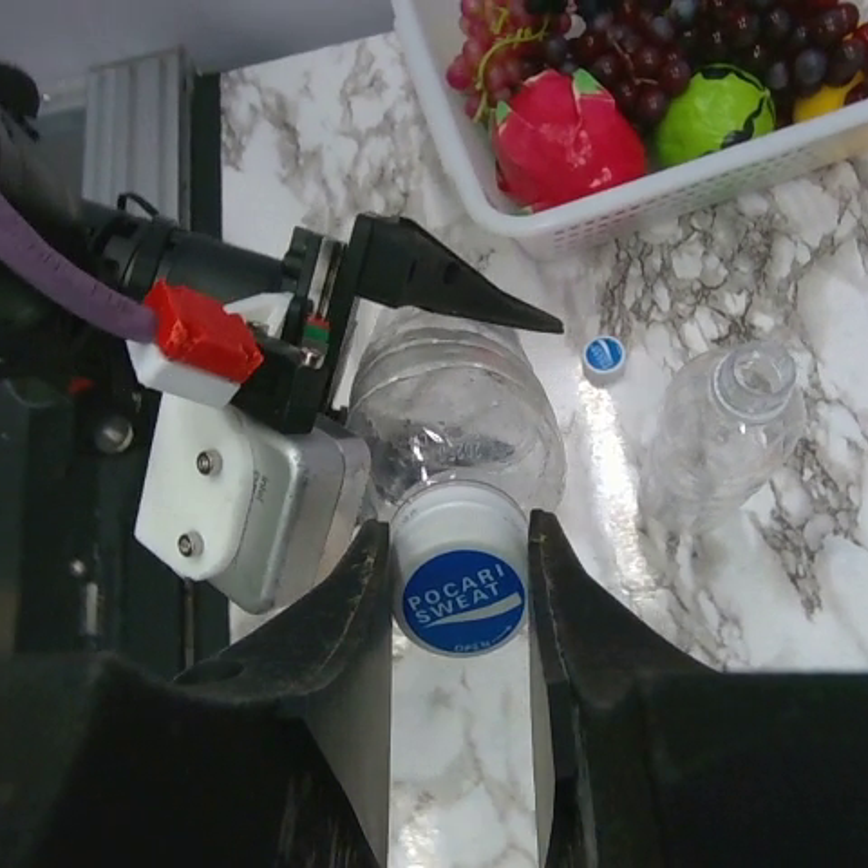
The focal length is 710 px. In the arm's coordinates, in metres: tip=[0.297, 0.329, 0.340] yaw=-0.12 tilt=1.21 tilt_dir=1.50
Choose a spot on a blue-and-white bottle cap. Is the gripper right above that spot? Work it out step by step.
Blue-and-white bottle cap: pixel (462, 599)
Where the gripper would land: (467, 531)
Offset right in the image: about 0.001 m
Offset up in the image: about -0.015 m
Image right, in the arm's axes = (cos(yaw), sin(yaw)) = (cos(-0.12), sin(-0.12)) = (0.993, -0.120)
Image up, in the arm's axes = (-sin(yaw), cos(yaw)) = (0.120, 0.993)
Move = offset right * image right + offset up * image up = 0.001 * (0.993, -0.120) + (-0.015) * (0.120, 0.993) = (-0.001, -0.015) m
Target = tip + move = (0.297, 0.329) + (-0.001, -0.015) = (0.296, 0.314) m
Distance to move = sqrt((-0.001)^2 + (-0.015)^2) = 0.015 m
Lined up (within 0.02 m)? 0.015 < 0.02, so yes
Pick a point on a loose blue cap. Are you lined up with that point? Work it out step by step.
Loose blue cap: pixel (603, 357)
Where the gripper would land: (467, 531)
Offset right in the image: about 0.041 m
Offset up in the image: about 0.181 m
Image right, in the arm's axes = (cos(yaw), sin(yaw)) = (cos(-0.12), sin(-0.12)) = (0.993, -0.120)
Image up, in the arm's axes = (-sin(yaw), cos(yaw)) = (0.120, 0.993)
Move = offset right * image right + offset up * image up = 0.041 * (0.993, -0.120) + 0.181 * (0.120, 0.993) = (0.062, 0.175) m
Target = tip + move = (0.297, 0.329) + (0.062, 0.175) = (0.359, 0.504) m
Distance to move = sqrt(0.062^2 + 0.175^2) = 0.186 m
Lined up (within 0.02 m)? 0.186 >= 0.02, so no
